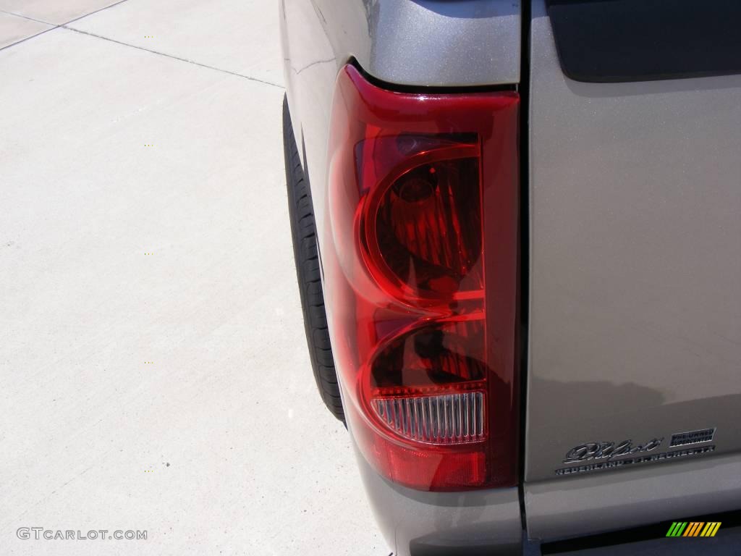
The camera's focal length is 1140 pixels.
The point at (181,391) — depth (m)? Leave out the unit. Answer: 1.97
How far back from the lens is the clear reverse light lens at pixel (435,417) (m)? Leave out the unit. Answer: 1.23
Tell me if the tail light lens at pixel (426,279) is farther away than the rear tire. (Y/N) Answer: N
